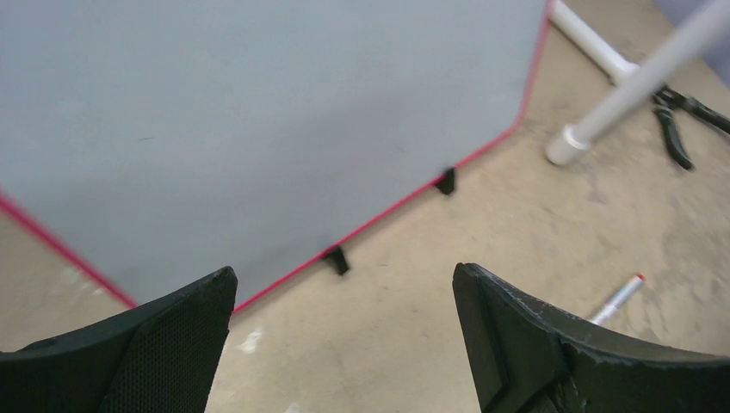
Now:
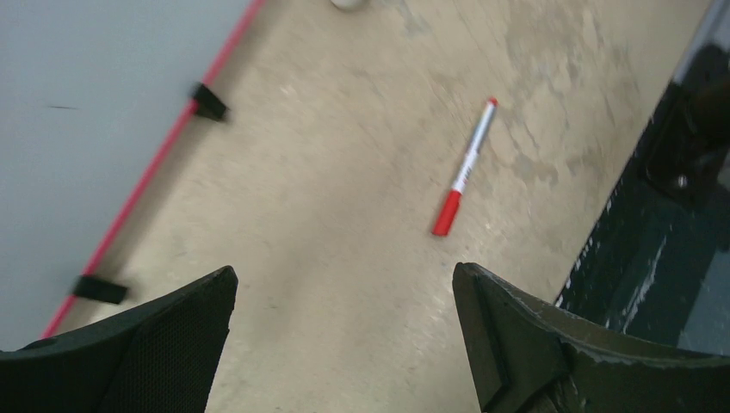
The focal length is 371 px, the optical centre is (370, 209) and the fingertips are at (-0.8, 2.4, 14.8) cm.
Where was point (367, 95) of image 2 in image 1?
[546, 225]
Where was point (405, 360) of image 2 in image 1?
out of view
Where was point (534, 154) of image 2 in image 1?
[660, 334]
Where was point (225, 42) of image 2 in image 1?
[475, 150]
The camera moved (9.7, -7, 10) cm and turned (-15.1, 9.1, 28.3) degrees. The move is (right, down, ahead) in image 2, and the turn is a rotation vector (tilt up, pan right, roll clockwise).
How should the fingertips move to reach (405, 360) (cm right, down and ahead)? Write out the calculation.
Same point in image 1: out of view, so can't triangulate
Depth ≈ 28.4 cm
Right of the camera = (x − centre x) × depth / focal length = (405 − 370) × 28.4 / 371 = 2.7 cm
Down from the camera = (y − centre y) × depth / focal length = (360 − 209) × 28.4 / 371 = 11.6 cm
Offset = (right, down, depth) − fingertips = (2.7, 11.6, 28.4) − (-0.8, 2.4, 14.8) = (3.5, 9.2, 13.6) cm
Between the fingers? no
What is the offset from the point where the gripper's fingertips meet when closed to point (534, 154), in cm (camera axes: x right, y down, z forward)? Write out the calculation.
Same point in image 1: (660, 334)
Lens distortion: small
Without the rotation = (660, 334) rotated by (15.1, -9.1, -28.3) degrees = (574, 108)
Disparity in y = 108 − 154 = -46 px
Pixels from centre = 108 − 209 = -101 px
Depth = (focal length × move down − pixels from centre × move ahead) / disparity = (371 × (-7) − (-101) × 10) / (-46) = (-2597 − (-1010)) / (-46) = -1587 / (-46) = 34.5 cm
Right of the camera = (x − centre x) × depth / focal length = (534 − 370) × 34.5 / 371 = 15.3 cm
Down from the camera = (y − centre y) × depth / focal length = (154 − 209) × 34.5 / 371 = -5.1 cm
Offset = (right, down, depth) − fingertips = (15.3, -5.1, 34.5) − (-0.8, 2.4, 14.8) = (16.1, -7.5, 19.7) cm
Between the fingers? no
